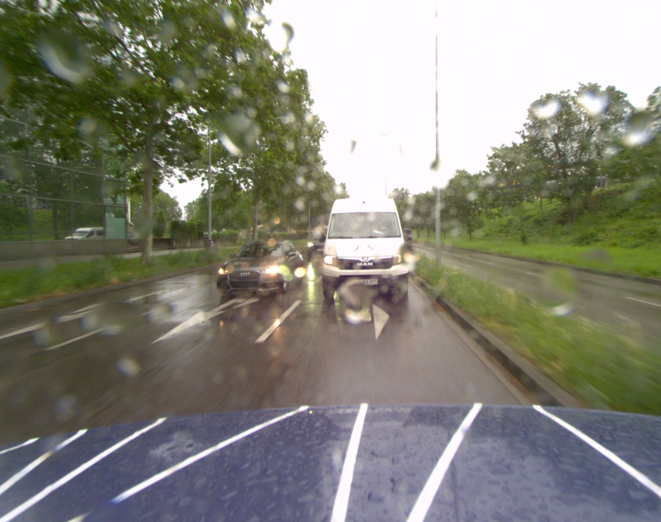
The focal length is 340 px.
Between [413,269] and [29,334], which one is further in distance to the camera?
[413,269]

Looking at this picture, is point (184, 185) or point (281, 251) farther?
point (184, 185)

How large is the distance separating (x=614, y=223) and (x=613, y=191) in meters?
6.99

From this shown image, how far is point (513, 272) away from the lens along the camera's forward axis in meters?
13.7

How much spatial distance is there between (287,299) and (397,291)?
2.84 meters

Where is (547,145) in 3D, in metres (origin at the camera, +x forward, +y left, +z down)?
(28.45, -20.20, -10.68)

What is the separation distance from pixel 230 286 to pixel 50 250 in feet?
64.0

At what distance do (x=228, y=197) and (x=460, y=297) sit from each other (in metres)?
25.5

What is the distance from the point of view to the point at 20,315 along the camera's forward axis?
827 centimetres

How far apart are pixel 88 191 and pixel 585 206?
47462 millimetres

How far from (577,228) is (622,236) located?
883cm

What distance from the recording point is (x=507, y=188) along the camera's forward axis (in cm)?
2917

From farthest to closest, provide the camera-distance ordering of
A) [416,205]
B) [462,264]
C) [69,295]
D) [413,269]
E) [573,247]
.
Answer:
[416,205] > [573,247] > [462,264] > [413,269] > [69,295]

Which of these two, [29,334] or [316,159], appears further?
[316,159]

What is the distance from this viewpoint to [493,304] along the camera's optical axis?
19.8 ft

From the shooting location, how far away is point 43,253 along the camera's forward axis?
21.3m

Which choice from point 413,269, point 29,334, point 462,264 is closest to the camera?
point 29,334

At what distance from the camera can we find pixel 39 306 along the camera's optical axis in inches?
349

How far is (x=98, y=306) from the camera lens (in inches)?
362

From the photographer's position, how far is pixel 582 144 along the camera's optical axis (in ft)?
86.2

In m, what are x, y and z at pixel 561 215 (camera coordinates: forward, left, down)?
(33.07, -24.74, -4.81)

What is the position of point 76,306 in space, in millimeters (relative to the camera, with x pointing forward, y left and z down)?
(9545, 6433, 1110)

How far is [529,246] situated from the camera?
25.5 meters
